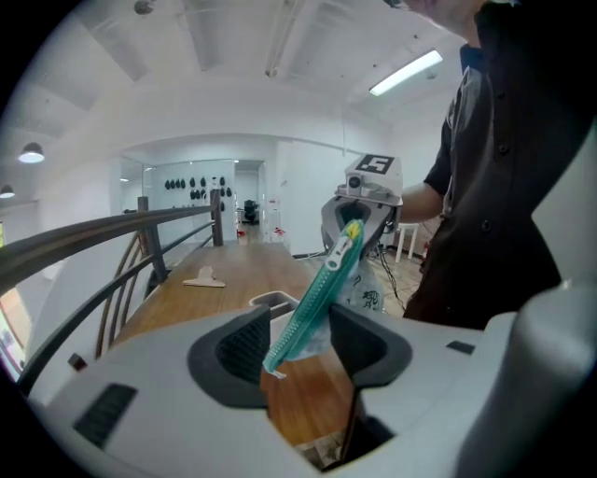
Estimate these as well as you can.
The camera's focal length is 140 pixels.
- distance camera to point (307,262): 240 cm
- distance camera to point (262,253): 80 cm
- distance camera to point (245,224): 621 cm
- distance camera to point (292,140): 211 cm
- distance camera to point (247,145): 329 cm
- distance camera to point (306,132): 210 cm
